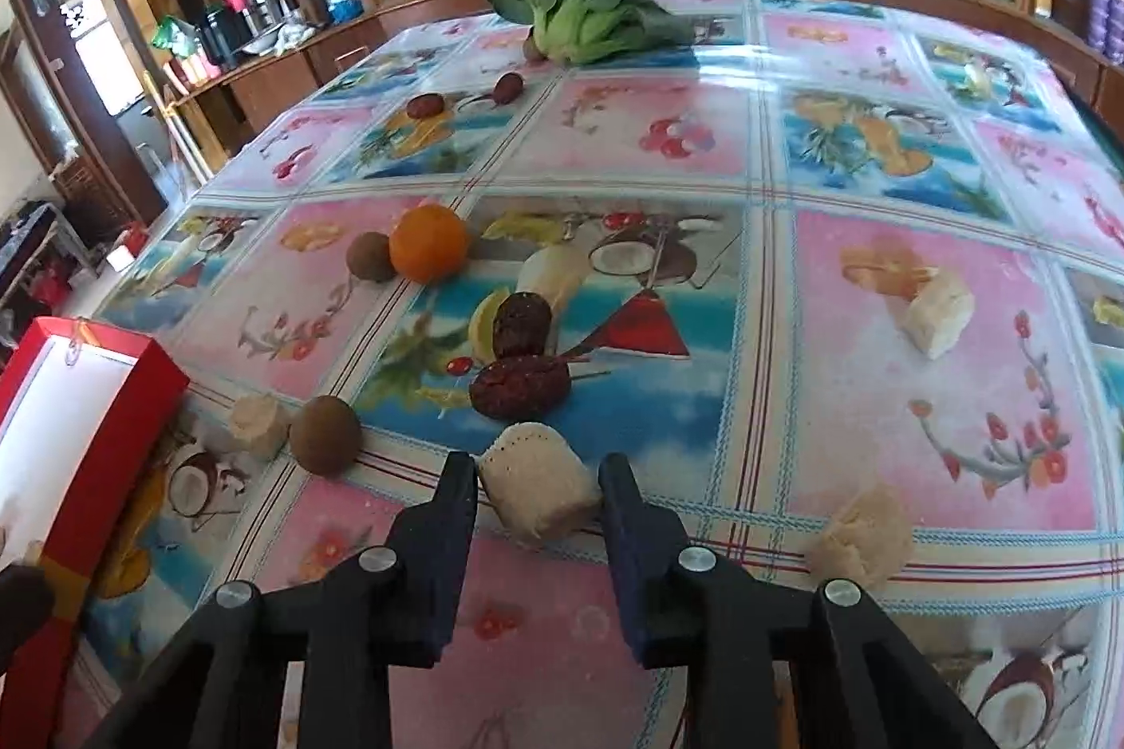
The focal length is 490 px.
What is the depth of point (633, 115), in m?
0.256
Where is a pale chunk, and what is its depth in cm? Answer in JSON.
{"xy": [538, 490], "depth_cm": 10.7}
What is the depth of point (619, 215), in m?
0.196
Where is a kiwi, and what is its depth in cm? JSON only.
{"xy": [326, 433], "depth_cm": 13.9}
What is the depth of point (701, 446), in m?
0.127
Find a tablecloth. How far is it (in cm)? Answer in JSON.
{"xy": [924, 246], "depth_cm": 14.9}
